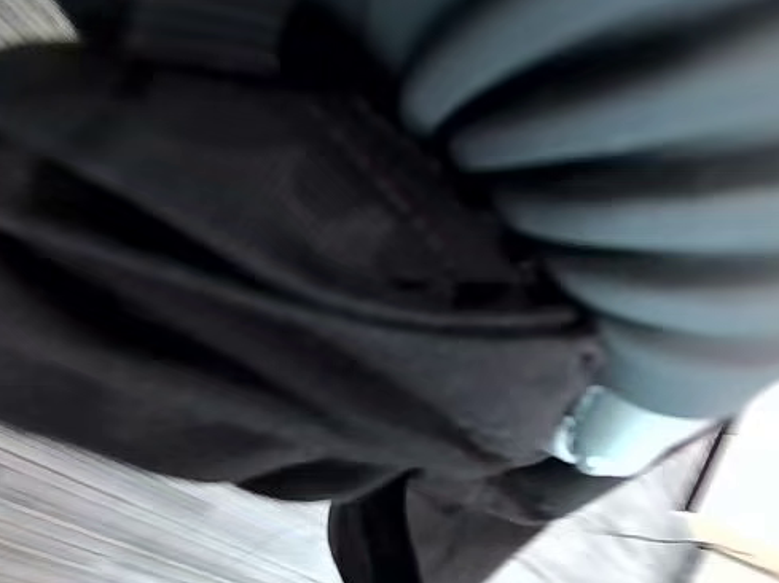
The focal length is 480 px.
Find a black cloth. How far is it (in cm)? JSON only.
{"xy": [185, 263], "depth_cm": 6.5}
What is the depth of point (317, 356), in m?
0.072
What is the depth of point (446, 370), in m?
0.074
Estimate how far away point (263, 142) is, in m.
0.061
